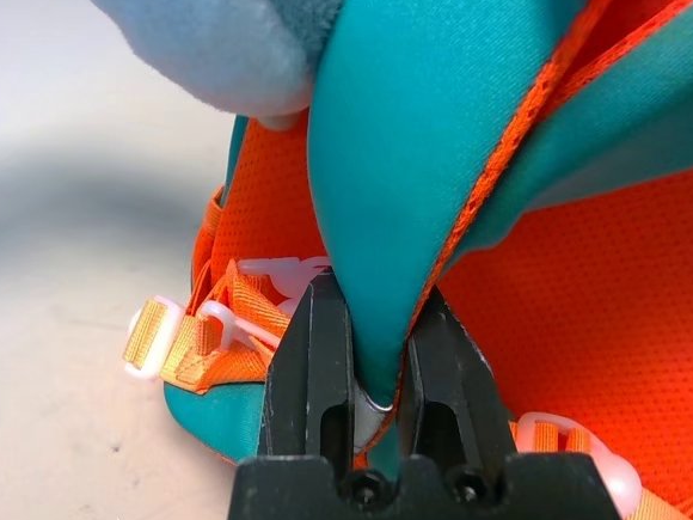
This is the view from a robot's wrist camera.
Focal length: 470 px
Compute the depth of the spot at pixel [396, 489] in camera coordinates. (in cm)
The camera is 6.3 centimetres from the spot at pixel [396, 489].
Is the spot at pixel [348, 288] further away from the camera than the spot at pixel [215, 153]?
no
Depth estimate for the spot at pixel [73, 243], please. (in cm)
29.1 centimetres from the camera.
